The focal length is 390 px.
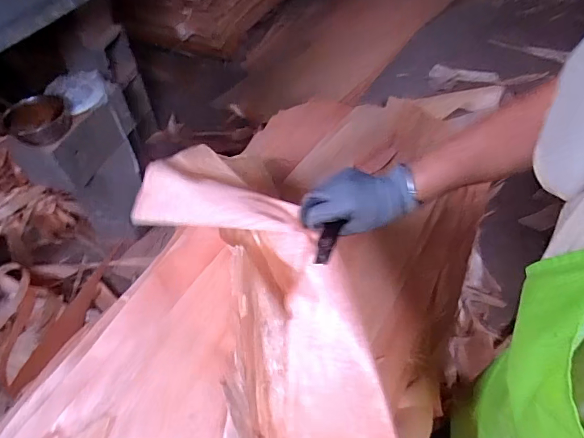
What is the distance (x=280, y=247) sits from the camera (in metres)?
0.54

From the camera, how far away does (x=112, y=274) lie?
58.53 inches

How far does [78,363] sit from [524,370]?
633mm

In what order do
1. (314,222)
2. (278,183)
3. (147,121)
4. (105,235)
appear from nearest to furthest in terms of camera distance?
(314,222), (278,183), (105,235), (147,121)

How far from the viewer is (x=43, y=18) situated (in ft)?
3.82

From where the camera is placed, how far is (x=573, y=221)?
0.27 m

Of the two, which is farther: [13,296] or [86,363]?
[13,296]

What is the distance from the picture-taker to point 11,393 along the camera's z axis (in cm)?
121.6

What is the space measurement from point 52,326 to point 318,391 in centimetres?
122.4

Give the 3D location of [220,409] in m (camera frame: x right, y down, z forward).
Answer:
(-0.101, 0.268, 0.541)

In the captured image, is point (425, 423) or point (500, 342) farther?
point (500, 342)

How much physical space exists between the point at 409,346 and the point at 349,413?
0.699 feet

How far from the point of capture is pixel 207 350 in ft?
1.94

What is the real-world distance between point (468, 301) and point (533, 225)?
20.28 inches

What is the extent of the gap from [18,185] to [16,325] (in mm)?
645

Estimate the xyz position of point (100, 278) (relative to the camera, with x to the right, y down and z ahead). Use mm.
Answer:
(-726, 225, 1458)

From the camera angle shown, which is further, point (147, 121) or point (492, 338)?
point (147, 121)

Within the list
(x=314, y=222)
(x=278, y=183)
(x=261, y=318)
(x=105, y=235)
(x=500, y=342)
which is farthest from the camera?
(x=105, y=235)

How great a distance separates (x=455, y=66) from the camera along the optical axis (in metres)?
2.41

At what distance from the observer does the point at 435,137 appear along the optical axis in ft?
3.00

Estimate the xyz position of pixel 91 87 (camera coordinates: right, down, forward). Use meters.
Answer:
(-0.656, -0.430, 1.274)

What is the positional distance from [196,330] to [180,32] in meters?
2.12

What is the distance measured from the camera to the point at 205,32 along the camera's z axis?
2.07 metres
